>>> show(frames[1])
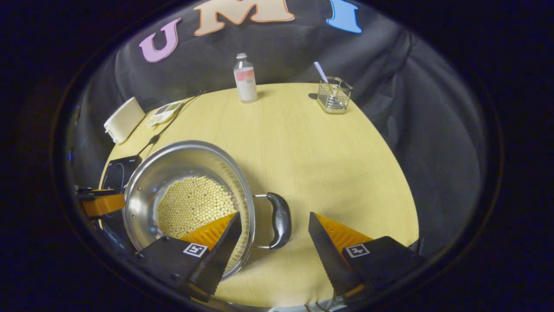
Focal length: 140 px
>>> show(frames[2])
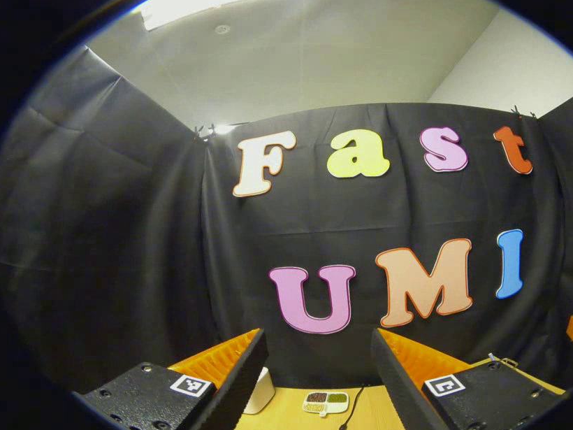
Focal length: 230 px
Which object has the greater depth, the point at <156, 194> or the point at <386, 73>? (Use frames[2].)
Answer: point at <386, 73>
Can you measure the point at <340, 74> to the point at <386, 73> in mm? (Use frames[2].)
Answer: 458
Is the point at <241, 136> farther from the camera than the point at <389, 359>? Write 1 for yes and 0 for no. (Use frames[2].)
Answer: 1
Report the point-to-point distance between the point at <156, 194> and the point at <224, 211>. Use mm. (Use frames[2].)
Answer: 310
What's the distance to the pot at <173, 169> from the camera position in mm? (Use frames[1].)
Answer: 217
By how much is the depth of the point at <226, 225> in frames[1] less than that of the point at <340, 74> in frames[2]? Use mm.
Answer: 1604
